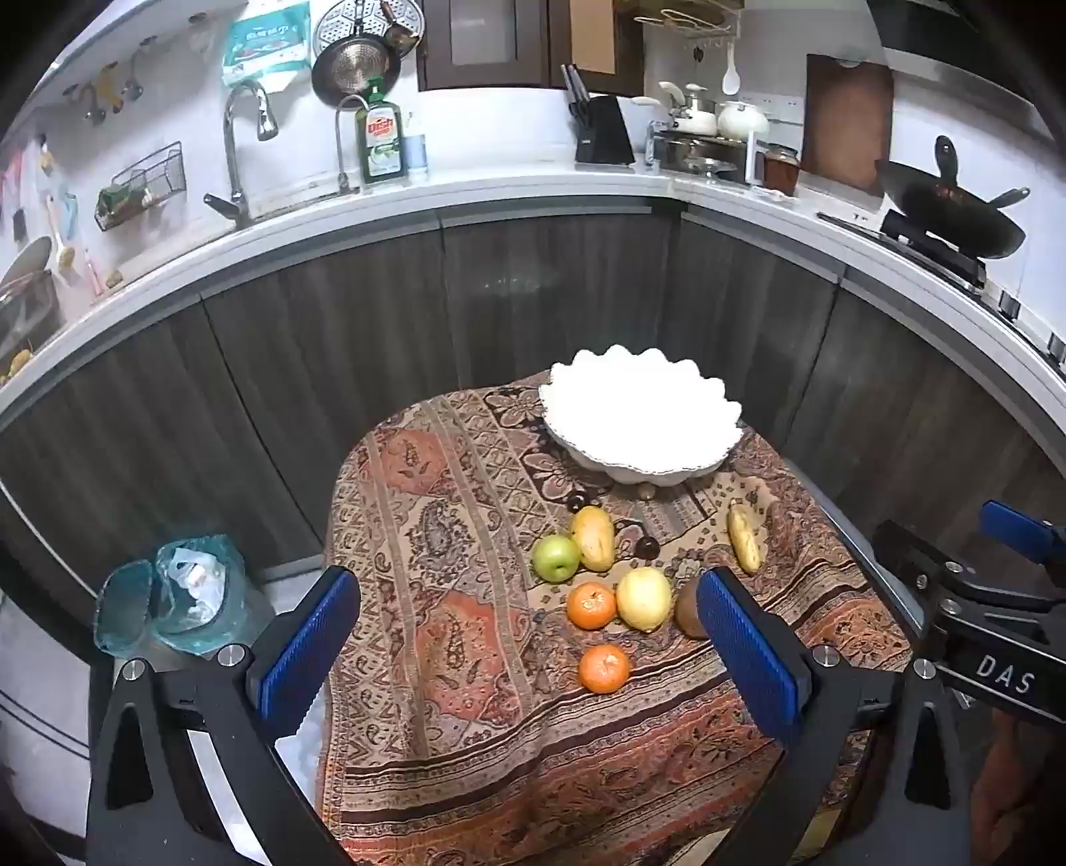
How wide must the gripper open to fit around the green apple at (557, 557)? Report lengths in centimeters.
4.8 centimeters
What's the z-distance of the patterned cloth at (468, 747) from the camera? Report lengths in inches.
11.2 inches
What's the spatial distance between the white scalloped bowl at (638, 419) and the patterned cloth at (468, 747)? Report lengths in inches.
19.2 inches
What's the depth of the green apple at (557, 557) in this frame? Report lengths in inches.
15.6 inches
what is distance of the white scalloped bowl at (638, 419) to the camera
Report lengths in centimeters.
60.0 centimeters
